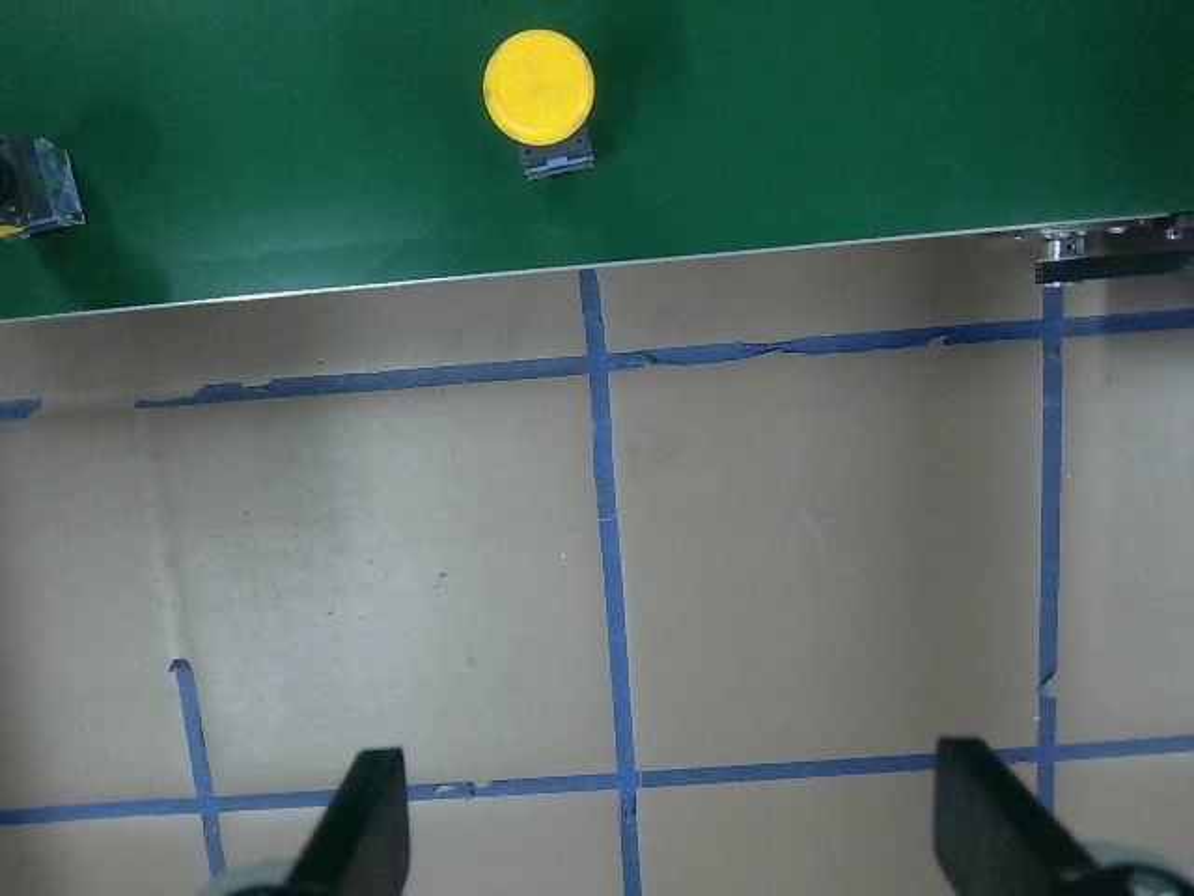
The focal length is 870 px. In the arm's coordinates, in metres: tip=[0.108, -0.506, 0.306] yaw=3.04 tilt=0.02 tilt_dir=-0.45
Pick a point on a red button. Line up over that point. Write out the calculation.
Red button: pixel (34, 187)
Spot straight below the gripper: (637, 495)
Error right in the image ≈ -0.255 m
Error up in the image ≈ 0.154 m
Image right, in the arm's axes = (cos(yaw), sin(yaw)) = (cos(3.04), sin(3.04)) = (-0.995, 0.101)
Image up, in the arm's axes = (-sin(yaw), cos(yaw)) = (-0.101, -0.995)
Move = error right × image right + error up × image up = -0.255 × (-0.995, 0.101) + 0.154 × (-0.101, -0.995) = (0.238, -0.179) m
Target = tip + move = (0.108, -0.506) + (0.238, -0.179) = (0.346, -0.685) m
Length of the move = √(0.238² + (-0.179)²) = 0.298 m
Lined up before moving (within 0.02 m)? 0.298 ≥ 0.02, so no
